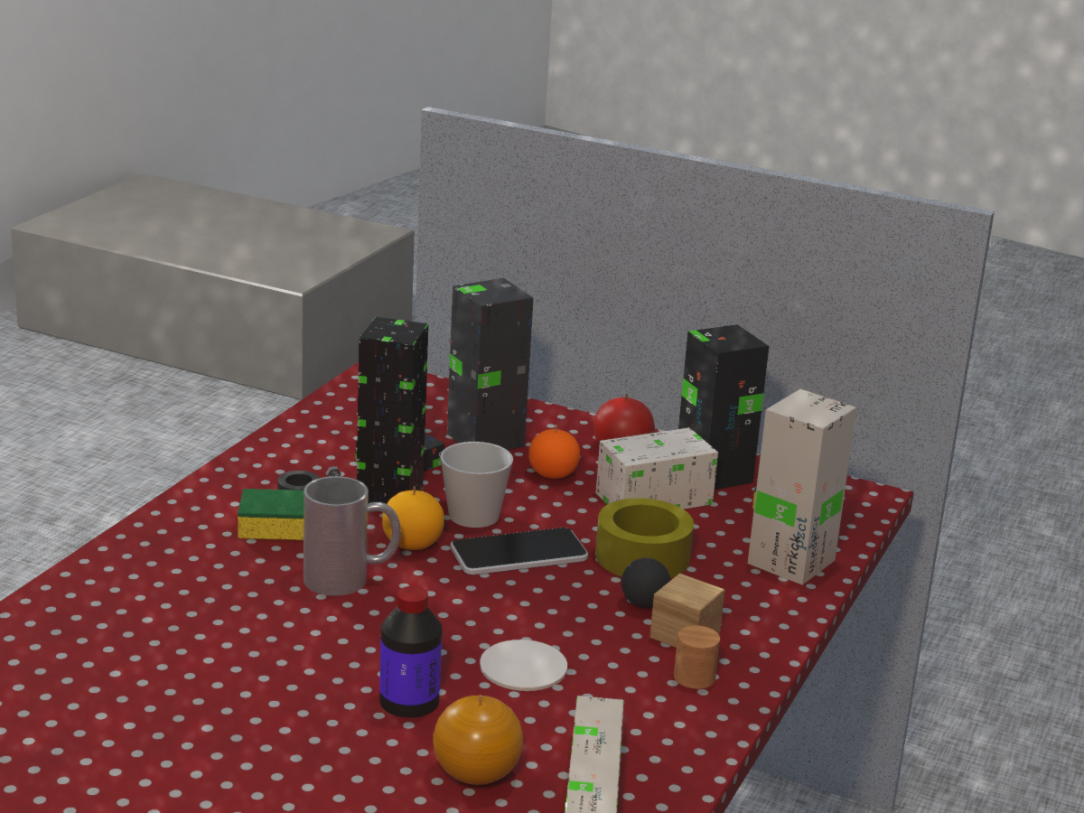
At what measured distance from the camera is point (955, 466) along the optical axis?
376.7 cm

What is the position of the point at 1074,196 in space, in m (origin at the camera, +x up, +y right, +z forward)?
(0.573, 1.453, 4.977)

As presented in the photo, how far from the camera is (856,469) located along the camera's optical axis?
98.83 inches

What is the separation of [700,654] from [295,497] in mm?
542

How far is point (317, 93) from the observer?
493.4 centimetres

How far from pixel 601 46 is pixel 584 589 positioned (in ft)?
12.81

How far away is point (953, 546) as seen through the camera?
3448 millimetres

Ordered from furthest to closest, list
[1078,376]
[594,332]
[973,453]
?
1. [1078,376]
2. [973,453]
3. [594,332]

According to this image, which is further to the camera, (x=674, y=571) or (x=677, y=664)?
(x=674, y=571)

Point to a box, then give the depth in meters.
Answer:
(391, 407), 2.113 meters

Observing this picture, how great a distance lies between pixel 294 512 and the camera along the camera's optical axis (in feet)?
6.82

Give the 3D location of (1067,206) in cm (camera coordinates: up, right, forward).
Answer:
(54.8, 143.9, 499.7)

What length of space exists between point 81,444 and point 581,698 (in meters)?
2.11

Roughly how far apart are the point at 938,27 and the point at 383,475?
3.36m

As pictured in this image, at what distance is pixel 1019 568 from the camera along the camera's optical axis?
3385mm

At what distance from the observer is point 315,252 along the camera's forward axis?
400.9 centimetres

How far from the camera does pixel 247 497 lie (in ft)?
6.91

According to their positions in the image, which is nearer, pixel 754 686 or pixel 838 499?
pixel 754 686
